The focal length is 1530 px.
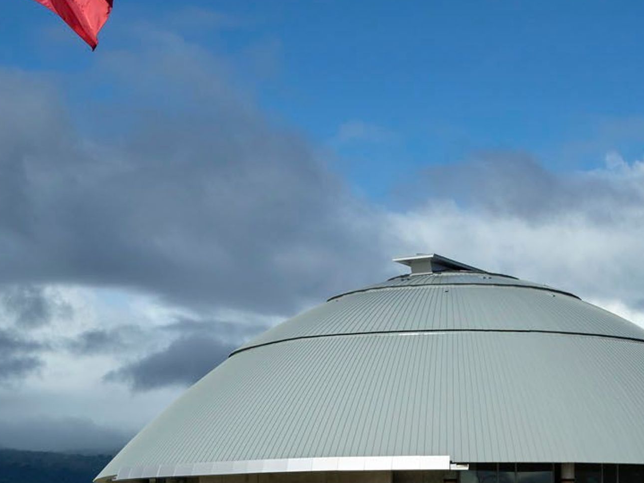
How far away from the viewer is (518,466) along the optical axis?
198ft

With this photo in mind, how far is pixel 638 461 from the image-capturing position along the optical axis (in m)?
58.9

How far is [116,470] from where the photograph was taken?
6720 centimetres

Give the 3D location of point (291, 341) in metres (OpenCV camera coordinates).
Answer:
(-1.40, 4.61, 70.10)

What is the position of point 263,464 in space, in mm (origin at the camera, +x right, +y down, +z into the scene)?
(-2298, 8773, 60065)

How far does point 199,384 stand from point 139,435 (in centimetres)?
417

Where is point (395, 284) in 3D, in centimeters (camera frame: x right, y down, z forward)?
(358, 208, 7408)

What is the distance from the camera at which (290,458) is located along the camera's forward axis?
59.8 metres

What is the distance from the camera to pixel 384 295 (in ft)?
238

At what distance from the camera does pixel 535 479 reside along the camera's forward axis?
60107 millimetres

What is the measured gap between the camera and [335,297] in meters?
75.7

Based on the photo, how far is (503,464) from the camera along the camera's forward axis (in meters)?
59.7

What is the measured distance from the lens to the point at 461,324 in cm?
6710
